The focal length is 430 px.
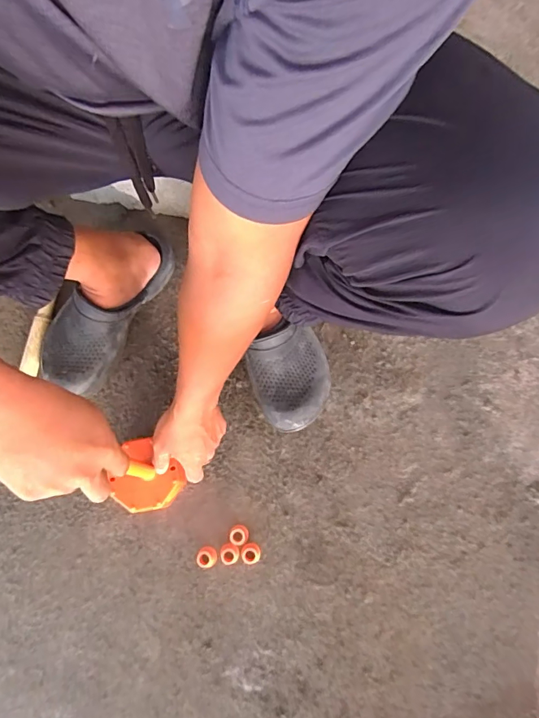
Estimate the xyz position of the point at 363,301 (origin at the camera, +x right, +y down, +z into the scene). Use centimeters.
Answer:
(6.5, -4.0, 30.1)

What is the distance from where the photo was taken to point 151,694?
0.579 meters

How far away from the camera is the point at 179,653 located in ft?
1.938

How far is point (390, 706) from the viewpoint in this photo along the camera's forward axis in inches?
22.54

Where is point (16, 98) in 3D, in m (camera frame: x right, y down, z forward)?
(-0.221, -0.227, 0.377)

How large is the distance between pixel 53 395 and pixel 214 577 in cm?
40.8

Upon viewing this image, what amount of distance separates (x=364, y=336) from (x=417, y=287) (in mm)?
456

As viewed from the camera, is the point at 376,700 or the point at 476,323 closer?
the point at 476,323

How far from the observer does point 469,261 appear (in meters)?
0.218

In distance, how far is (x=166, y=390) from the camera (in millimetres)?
687

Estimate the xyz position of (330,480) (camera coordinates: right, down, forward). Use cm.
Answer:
(9.1, 18.1, 64.7)

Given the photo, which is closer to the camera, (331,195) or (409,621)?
(331,195)

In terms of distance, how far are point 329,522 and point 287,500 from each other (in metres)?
0.069

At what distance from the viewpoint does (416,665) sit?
0.586 metres

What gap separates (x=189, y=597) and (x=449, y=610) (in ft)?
1.190

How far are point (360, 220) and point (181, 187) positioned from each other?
1.605ft

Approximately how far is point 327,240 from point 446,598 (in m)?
0.568

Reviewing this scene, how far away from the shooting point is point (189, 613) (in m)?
0.601

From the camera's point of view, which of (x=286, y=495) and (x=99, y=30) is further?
(x=286, y=495)

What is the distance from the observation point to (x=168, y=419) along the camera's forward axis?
532 millimetres

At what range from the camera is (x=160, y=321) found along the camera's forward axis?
71.4cm
